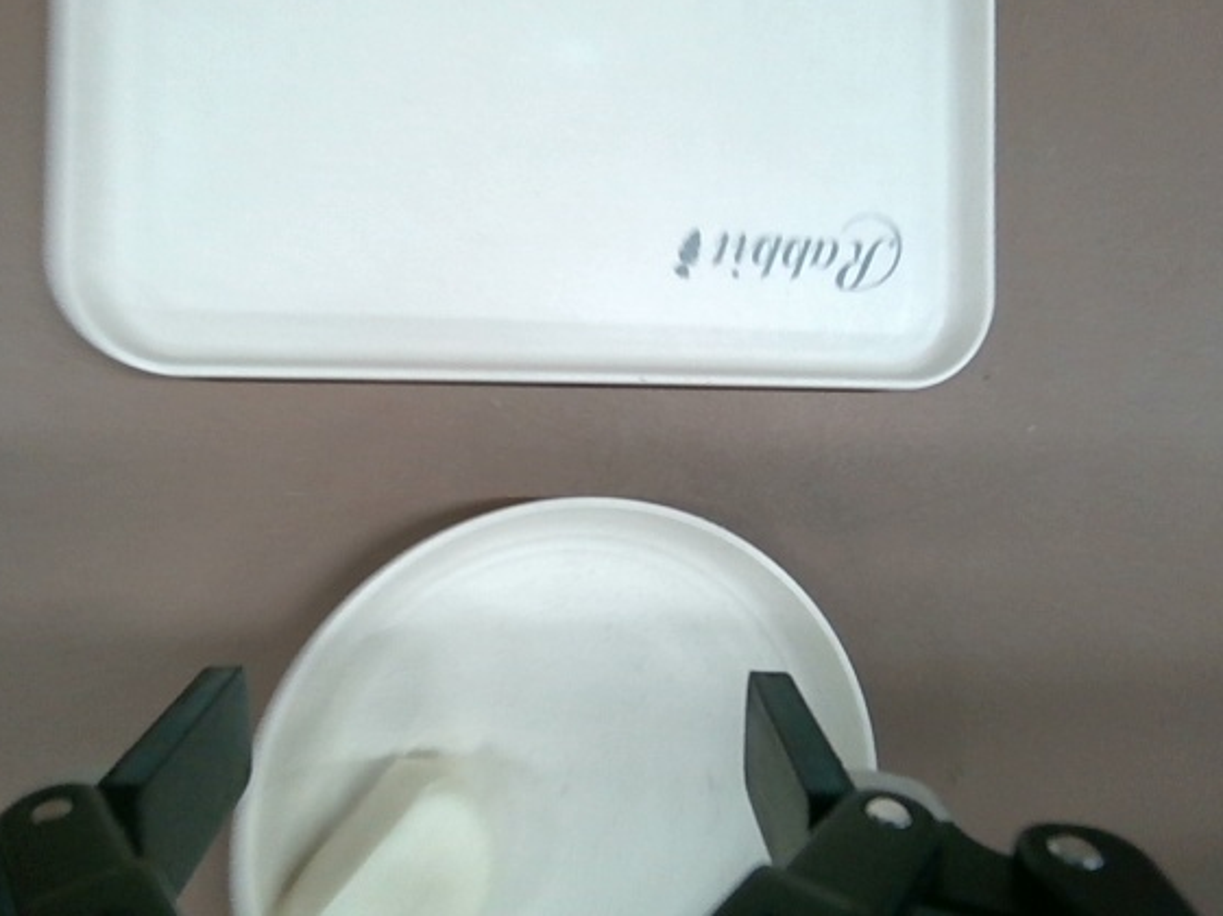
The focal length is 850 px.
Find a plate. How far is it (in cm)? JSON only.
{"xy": [565, 648], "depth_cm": 27.4}
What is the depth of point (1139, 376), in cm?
32.8
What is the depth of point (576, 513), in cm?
26.0
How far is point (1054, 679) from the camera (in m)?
0.319
